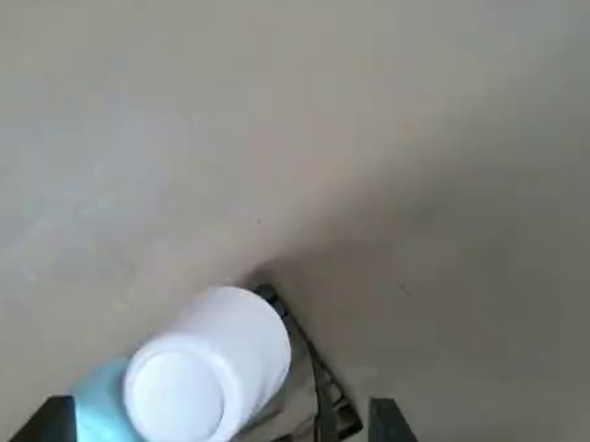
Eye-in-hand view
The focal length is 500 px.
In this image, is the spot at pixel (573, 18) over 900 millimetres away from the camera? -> nope
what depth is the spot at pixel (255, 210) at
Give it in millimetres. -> 377 millimetres
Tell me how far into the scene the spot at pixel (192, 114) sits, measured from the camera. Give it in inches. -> 15 inches
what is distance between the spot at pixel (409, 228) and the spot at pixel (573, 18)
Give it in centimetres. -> 19 centimetres
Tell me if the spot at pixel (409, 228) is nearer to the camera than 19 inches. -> yep
